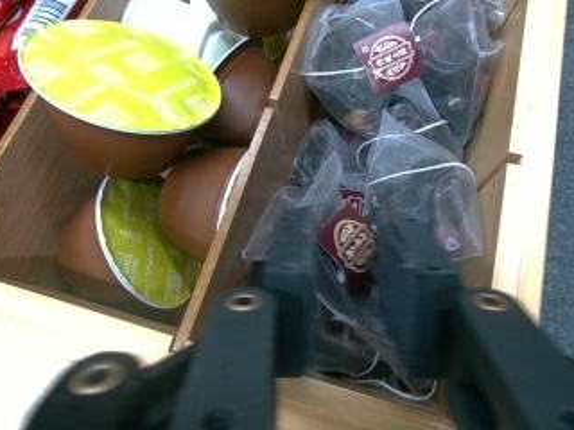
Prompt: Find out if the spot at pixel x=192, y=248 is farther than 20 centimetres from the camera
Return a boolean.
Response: False

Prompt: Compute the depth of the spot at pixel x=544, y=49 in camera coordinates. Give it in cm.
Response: 11.4

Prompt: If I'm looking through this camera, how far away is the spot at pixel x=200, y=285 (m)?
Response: 0.098

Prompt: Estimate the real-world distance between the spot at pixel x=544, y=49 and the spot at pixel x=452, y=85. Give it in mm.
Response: 28

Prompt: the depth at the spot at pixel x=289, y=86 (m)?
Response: 0.121

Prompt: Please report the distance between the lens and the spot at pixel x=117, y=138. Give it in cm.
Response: 10.8

